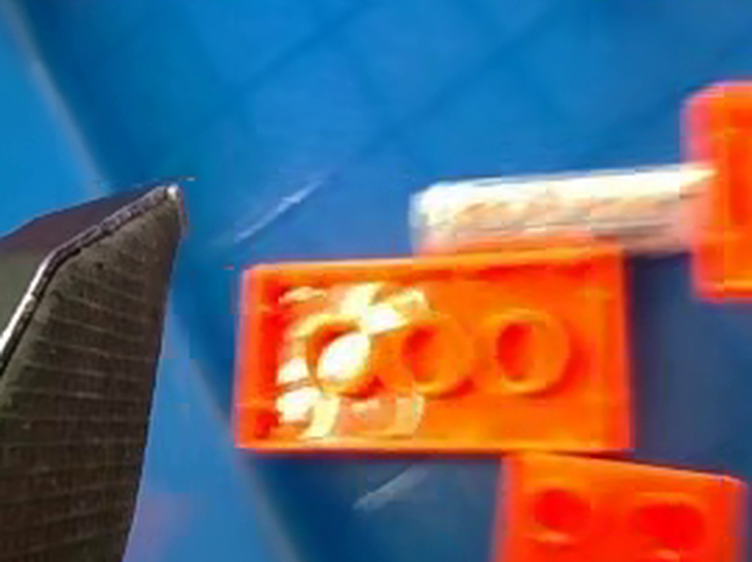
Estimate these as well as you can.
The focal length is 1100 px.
Query: After rotating the image 180 degrees, does the battery at pixel (x=552, y=210) appear to the left of the long orange brick at pixel (x=435, y=354)?
Result: yes
Query: If the image is turned a quarter turn clockwise, does the long orange brick at pixel (x=435, y=354) end up higher or lower than the battery at pixel (x=552, y=210)?
Result: higher
